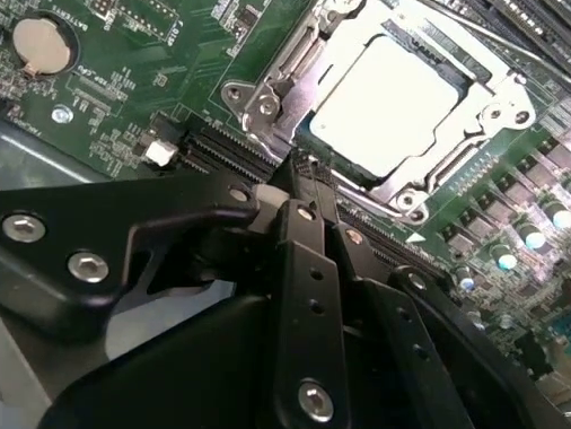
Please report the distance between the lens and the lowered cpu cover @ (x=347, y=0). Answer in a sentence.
It's 14.3cm away.
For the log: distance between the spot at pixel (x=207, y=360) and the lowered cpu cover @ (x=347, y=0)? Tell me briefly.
Estimated: 12.2cm.
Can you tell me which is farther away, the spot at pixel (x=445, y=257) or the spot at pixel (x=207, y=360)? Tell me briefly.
Looks like the spot at pixel (x=445, y=257).
